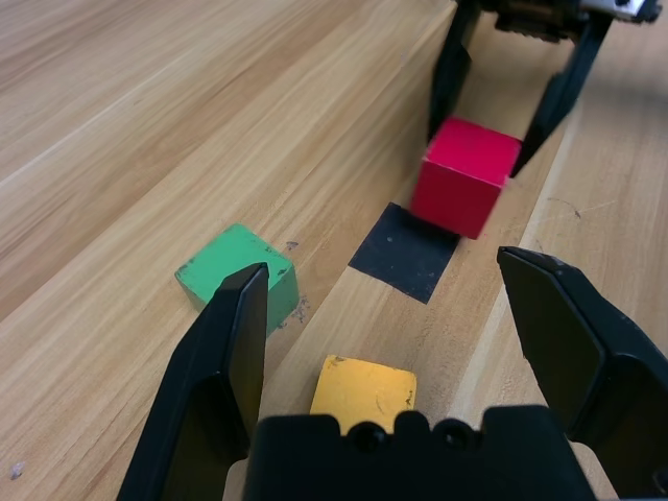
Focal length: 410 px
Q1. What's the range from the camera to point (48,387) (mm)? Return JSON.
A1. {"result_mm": 200}

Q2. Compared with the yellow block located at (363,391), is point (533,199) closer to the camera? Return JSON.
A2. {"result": false}

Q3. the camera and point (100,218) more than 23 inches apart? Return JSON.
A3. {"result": false}

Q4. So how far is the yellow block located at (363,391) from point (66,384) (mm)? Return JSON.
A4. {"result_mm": 150}

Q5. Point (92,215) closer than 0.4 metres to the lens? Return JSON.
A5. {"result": true}

